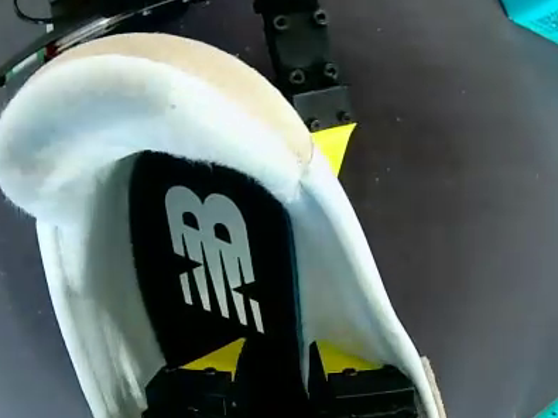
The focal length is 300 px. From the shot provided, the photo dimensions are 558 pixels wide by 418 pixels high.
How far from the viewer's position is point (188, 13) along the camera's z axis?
0.459 ft

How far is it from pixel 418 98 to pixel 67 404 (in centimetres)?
31.1

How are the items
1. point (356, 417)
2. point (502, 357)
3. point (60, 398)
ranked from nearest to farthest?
point (356, 417) → point (60, 398) → point (502, 357)

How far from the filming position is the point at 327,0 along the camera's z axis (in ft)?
0.48

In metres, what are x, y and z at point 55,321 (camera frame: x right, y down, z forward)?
(-0.140, 0.067, 0.137)

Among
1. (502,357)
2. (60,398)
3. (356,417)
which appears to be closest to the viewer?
(356,417)

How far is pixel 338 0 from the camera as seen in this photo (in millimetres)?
147

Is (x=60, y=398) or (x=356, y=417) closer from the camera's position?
(x=356, y=417)

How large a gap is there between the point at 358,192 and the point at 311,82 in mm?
74

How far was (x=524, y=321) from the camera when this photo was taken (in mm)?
167

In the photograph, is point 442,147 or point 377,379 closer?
point 377,379

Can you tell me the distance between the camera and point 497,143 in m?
0.16

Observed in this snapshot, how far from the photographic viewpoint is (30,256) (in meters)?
0.14

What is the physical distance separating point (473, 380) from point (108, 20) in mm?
301

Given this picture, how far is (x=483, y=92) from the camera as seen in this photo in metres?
0.16

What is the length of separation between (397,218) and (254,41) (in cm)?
12.4

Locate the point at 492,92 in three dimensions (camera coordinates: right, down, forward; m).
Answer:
(0.149, -0.086, 0.158)

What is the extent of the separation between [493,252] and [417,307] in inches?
2.75

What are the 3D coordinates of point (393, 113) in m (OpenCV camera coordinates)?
(0.063, -0.054, 0.152)

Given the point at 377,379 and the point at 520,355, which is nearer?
the point at 377,379

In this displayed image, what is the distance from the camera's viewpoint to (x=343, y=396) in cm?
6.9

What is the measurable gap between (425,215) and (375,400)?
11.7 centimetres

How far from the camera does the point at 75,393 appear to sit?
138 mm
